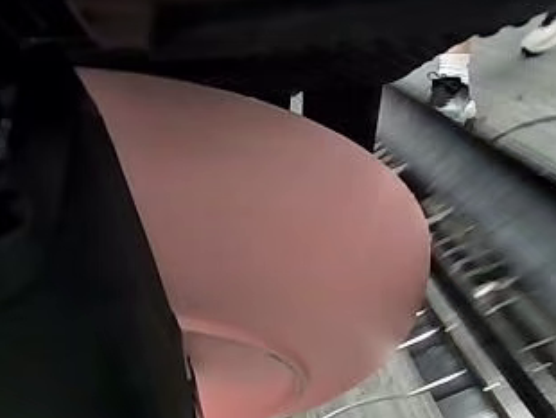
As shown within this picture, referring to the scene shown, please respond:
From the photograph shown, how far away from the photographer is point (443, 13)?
0.188 ft

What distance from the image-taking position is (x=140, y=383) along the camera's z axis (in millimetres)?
60

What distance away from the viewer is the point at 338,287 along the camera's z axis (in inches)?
3.71

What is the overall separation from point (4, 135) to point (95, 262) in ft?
0.049

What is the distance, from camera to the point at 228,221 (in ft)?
0.263

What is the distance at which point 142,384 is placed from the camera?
2.36 inches

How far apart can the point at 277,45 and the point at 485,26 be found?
0.071ft

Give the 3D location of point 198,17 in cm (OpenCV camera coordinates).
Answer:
(-0.8, -1.8, 5.2)

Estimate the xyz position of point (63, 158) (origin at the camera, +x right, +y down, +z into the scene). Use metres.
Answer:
(-0.020, -0.005, 0.049)

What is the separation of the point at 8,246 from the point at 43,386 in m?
0.016

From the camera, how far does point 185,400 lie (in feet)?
0.239

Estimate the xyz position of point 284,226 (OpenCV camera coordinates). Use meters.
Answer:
(0.001, 0.003, 0.085)

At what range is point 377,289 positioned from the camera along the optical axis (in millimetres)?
99

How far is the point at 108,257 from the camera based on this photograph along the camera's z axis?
0.178 ft

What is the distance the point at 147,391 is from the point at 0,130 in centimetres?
3.3

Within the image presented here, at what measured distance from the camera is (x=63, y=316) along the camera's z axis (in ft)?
0.166
